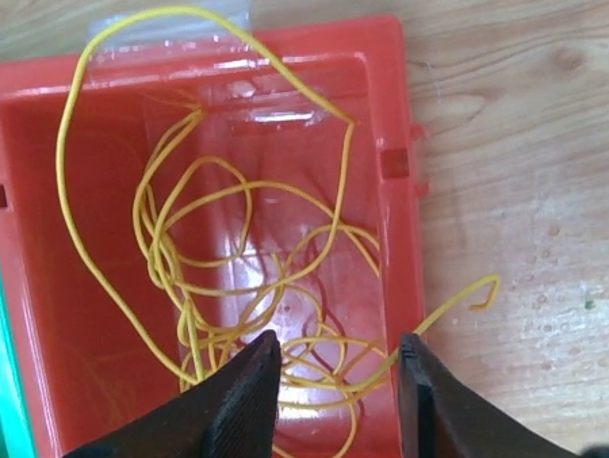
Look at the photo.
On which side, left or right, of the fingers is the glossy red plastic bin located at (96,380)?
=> left
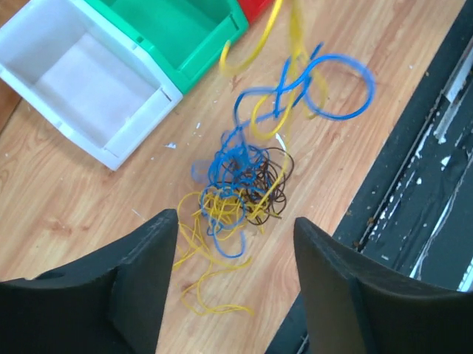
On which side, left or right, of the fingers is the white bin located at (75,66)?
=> left
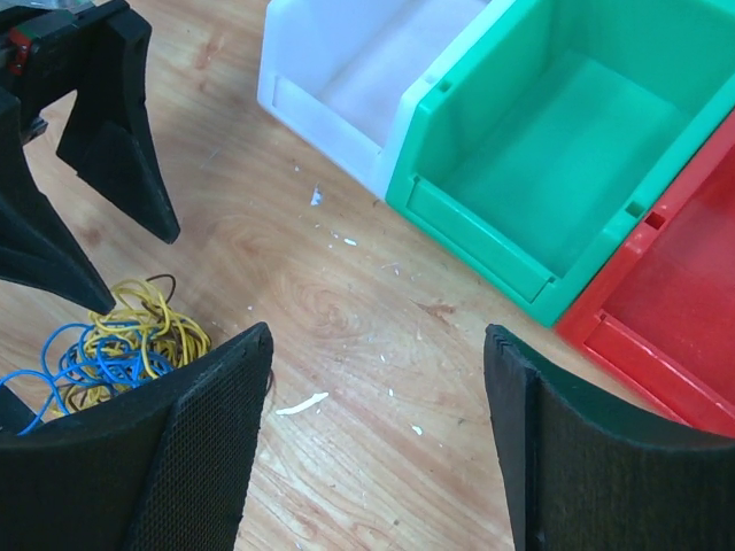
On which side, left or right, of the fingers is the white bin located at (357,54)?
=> left
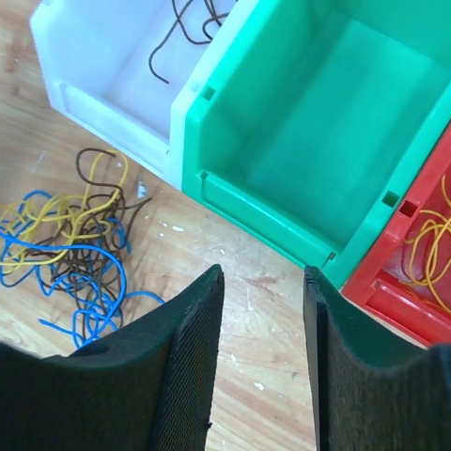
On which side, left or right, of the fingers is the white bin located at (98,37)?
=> left
